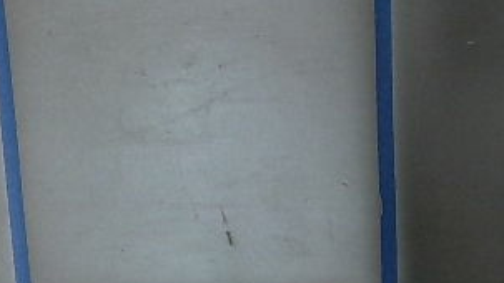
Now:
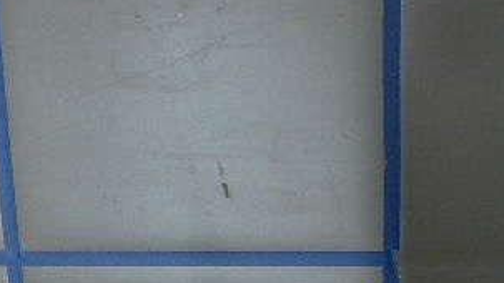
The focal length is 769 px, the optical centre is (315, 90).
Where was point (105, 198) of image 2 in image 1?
[114, 248]
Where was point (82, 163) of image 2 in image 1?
[92, 215]
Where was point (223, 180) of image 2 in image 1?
[226, 228]
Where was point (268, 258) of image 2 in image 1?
out of view
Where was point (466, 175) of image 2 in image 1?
[459, 219]
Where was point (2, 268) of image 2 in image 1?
out of view
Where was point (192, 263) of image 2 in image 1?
out of view
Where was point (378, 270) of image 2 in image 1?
out of view
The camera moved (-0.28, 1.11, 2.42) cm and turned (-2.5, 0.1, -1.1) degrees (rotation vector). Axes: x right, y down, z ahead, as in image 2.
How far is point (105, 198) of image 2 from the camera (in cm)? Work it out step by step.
In image 1: (114, 248)
Lens distortion: small
Without the rotation = (114, 248) rotated by (2.5, -0.1, 1.1) degrees = (111, 210)
Disparity in y = 210 - 198 = 12 px
Pixels from centre = 210 - 90 = 120 px
Depth = (focal length · move down - pixels from centre · move ahead) / disparity = (769 · 1.11 - 120 · 2.42) / 12 = (853.59 - 290.4) / 12 = 563.19 / 12 = 46.9 cm
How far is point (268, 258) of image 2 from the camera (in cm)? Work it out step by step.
In image 1: out of view, so can't triangulate
Depth ≈ 47.8 cm
